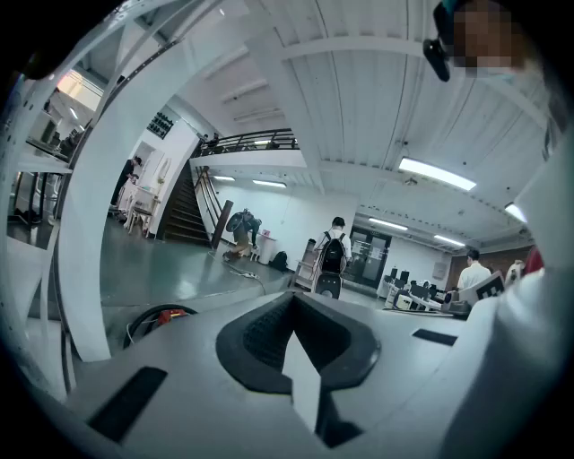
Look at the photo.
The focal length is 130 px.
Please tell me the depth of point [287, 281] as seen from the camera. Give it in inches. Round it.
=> Close to 127 inches.
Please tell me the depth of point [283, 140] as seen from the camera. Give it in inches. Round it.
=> Close to 142 inches.
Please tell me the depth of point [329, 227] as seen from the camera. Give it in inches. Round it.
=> Close to 143 inches.
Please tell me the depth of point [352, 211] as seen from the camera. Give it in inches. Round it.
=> Close to 139 inches.
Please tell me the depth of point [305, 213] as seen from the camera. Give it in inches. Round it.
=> Close to 156 inches.
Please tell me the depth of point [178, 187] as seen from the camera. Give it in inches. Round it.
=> Close to 81 inches.
